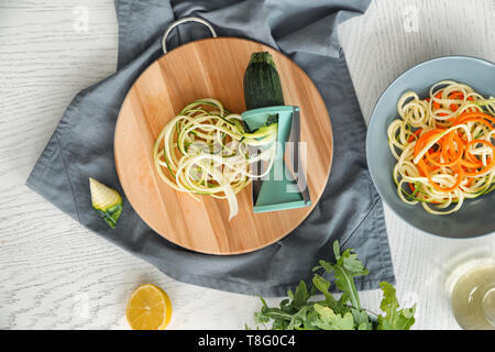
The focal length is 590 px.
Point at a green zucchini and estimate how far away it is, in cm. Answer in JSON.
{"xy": [262, 83], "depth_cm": 74.7}
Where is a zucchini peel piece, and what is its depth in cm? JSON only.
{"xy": [106, 201], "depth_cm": 80.5}
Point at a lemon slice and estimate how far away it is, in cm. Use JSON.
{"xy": [149, 308], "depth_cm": 81.8}
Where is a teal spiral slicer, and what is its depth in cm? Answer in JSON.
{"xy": [284, 163], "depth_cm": 77.9}
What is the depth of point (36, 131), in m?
0.845
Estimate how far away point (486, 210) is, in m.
0.787
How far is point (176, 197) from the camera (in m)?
0.799
